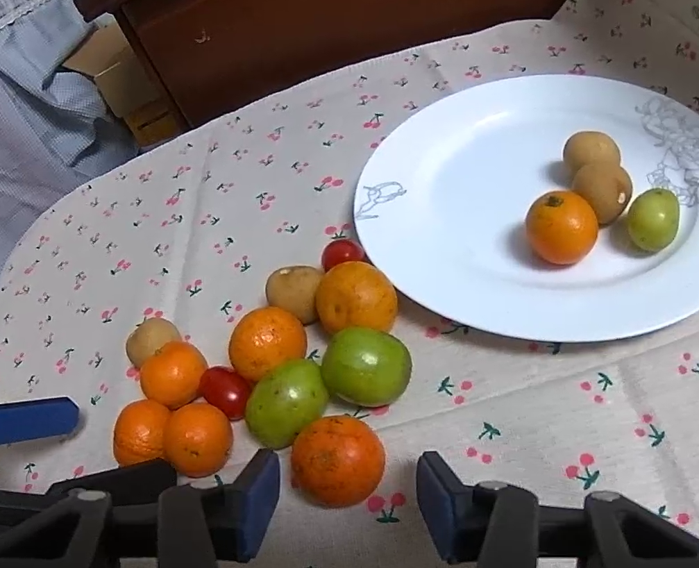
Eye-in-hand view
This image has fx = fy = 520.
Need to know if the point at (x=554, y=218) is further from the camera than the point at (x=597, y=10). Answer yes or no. No
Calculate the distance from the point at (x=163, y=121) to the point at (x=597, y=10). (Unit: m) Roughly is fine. ~0.53 m
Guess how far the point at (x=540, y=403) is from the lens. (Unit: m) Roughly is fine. Looks like 0.17 m.
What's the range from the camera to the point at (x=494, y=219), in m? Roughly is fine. Depth: 0.24 m.
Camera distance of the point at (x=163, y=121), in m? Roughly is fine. It's roughly 0.63 m from the lens.
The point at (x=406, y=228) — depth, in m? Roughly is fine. The camera is 0.24 m from the point at (x=406, y=228).
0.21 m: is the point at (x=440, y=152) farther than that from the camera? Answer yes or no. Yes
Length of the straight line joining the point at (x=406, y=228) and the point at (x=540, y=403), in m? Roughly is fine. It's about 0.11 m.
